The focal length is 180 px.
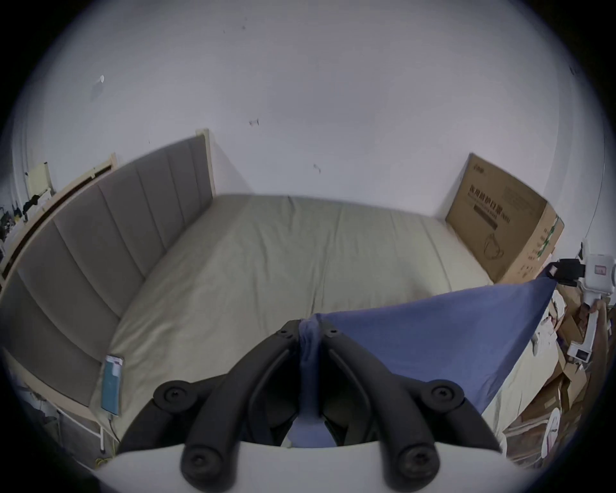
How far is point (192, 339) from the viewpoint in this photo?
0.343 meters

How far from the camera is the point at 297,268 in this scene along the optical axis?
56.1 cm

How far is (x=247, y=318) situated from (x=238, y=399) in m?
0.412

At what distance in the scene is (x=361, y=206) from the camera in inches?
37.92

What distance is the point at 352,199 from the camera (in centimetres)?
98.8

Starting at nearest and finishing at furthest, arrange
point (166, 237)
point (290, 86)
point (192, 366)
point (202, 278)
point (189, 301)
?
point (192, 366) < point (189, 301) < point (202, 278) < point (166, 237) < point (290, 86)

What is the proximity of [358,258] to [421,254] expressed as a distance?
1.004 ft

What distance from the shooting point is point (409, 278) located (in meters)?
0.565

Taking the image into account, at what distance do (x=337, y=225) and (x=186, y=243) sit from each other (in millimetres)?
624

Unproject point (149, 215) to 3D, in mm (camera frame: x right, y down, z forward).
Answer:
(-530, -105, 452)

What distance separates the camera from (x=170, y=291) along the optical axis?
0.434 m

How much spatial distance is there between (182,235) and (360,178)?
2.971ft

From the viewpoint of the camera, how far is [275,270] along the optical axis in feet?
1.791

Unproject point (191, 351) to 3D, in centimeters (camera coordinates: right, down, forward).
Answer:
(-27.1, 24.1, 32.0)

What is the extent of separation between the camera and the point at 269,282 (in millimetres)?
509

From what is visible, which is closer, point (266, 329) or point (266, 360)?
point (266, 360)

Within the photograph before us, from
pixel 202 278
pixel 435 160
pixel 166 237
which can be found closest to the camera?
pixel 202 278

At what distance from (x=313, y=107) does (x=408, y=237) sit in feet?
2.466

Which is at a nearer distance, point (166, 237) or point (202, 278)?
point (202, 278)

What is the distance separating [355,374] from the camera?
0.059 metres

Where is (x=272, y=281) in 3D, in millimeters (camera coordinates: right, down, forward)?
(-103, 100, 512)

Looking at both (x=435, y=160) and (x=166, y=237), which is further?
(x=435, y=160)

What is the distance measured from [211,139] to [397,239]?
104.8 cm
